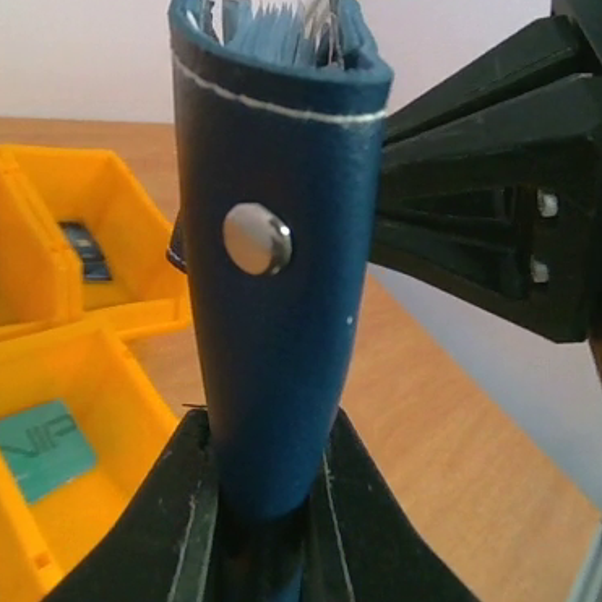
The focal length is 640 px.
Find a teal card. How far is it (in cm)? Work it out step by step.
Pixel: (46, 450)
Endpoints: (25, 411), (64, 484)
Size in pixels = √((64 − 25)² + (484 − 411)²) = 83 px
Real size ≈ 5.6 cm
Distance from the camera = focal length × real size / size in pixels = 640 × 5.6 / 83 = 43.2 cm
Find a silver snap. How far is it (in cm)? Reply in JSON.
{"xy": [258, 242], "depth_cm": 5.3}
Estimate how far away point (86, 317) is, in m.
0.463
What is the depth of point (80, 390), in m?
0.439
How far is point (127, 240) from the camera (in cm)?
57.9
